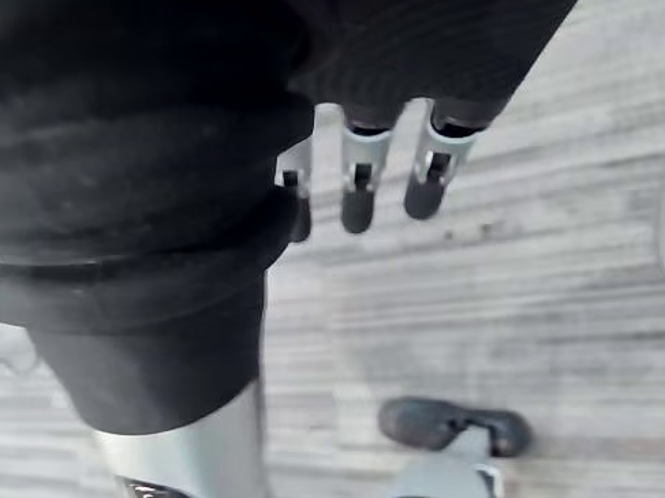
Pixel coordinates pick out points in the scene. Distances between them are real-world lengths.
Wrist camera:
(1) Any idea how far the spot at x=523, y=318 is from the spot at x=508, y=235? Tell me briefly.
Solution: Roughly 0.114 metres.
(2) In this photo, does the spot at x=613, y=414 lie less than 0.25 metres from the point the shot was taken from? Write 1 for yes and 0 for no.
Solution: 0
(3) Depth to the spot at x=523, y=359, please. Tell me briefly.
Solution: The spot at x=523, y=359 sits about 0.560 metres away.
